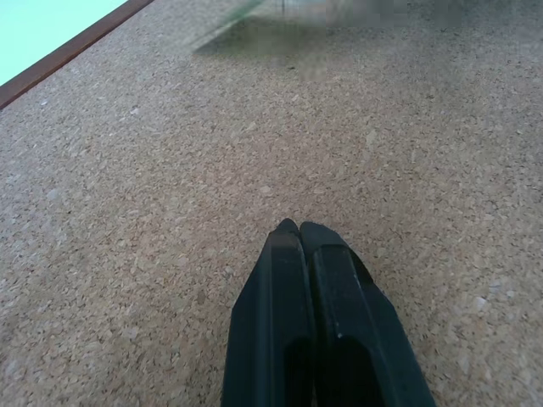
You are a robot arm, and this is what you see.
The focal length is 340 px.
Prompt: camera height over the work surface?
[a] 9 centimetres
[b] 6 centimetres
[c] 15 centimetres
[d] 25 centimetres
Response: [a]

